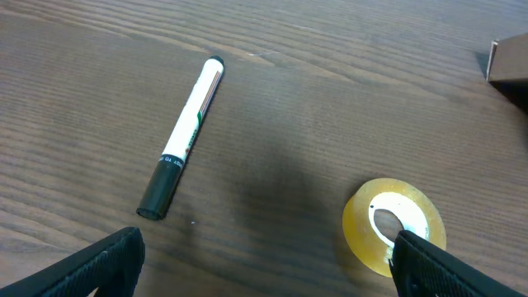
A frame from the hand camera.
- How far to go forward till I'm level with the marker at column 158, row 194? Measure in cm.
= 6.1
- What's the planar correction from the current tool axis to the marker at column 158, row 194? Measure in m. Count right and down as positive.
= [-0.063, 0.022]
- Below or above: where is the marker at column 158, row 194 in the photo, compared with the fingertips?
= above
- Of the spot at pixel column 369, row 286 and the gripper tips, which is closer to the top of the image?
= the gripper tips
